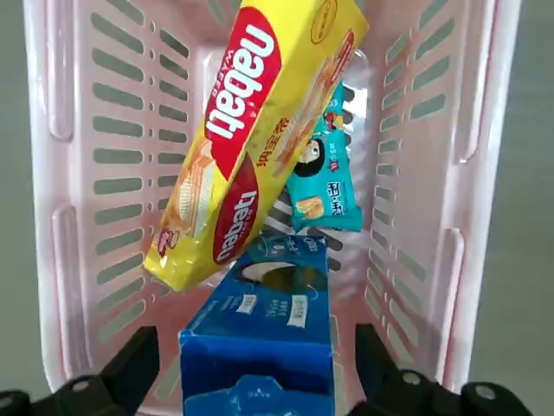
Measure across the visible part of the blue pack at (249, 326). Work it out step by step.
Real span ≈ 5.9 cm
Edge pixels: (183, 329), (330, 324)
Span in the image = √((330 - 183)² + (329 - 324)²) = 147 px
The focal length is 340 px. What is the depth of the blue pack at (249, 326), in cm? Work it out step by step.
Depth = focal length · real span / span in the image = 340 · 5.9 / 147 = 13.6 cm
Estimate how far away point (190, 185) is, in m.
0.189
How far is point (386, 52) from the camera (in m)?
0.250
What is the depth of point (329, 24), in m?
0.172
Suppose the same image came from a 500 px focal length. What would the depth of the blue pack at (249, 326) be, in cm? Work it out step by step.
Depth = focal length · real span / span in the image = 500 · 5.9 / 147 = 20.1 cm
